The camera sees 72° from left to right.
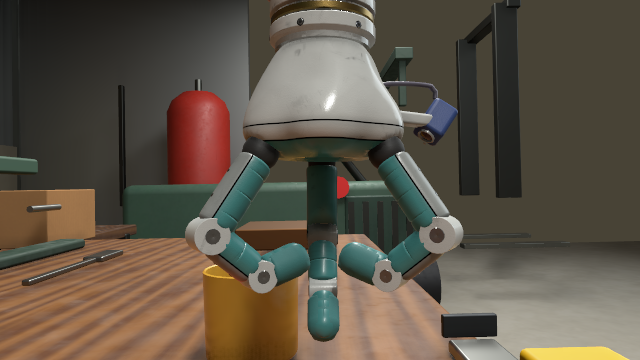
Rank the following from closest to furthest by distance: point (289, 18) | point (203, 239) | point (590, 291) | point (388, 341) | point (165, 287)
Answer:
point (203, 239) < point (289, 18) < point (388, 341) < point (165, 287) < point (590, 291)

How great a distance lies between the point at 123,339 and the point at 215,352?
15.9 cm

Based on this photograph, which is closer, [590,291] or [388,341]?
[388,341]

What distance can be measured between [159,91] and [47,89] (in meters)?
1.416

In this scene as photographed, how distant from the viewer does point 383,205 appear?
363.8 cm

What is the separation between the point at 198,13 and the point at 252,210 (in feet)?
10.762

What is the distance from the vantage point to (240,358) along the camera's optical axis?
0.419 meters

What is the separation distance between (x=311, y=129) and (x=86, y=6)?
6556mm

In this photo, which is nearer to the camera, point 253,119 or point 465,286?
point 253,119

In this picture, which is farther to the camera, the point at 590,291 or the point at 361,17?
the point at 590,291

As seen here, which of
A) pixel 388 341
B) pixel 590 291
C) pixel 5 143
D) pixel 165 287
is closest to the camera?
pixel 388 341

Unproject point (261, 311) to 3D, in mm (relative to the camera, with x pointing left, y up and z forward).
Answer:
(56, -126, 421)

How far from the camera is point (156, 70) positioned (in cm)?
562.3

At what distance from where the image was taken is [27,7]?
560.5 cm

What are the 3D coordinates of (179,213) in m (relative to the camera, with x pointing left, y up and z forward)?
(1.155, -0.275, 3.617)

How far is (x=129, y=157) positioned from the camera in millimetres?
5602

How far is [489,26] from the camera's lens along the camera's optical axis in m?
4.269

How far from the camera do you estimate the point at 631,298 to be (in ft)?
12.603

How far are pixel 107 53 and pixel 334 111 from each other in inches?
246.42

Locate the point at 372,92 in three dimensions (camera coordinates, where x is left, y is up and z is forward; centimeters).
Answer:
(-2.6, 4.3, 21.7)

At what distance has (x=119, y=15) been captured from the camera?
221.43 inches

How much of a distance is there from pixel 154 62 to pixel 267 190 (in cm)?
305.0

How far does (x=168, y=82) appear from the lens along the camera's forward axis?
5.624 m
